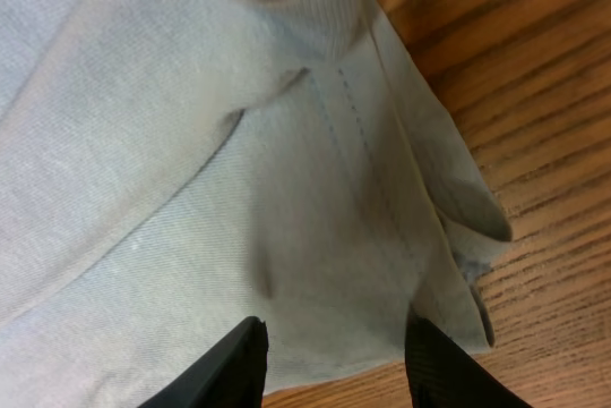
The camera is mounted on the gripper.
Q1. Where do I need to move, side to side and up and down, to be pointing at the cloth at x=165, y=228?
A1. left by 5.0 cm, up by 1.9 cm

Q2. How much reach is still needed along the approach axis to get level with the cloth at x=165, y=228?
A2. approximately 2.3 cm

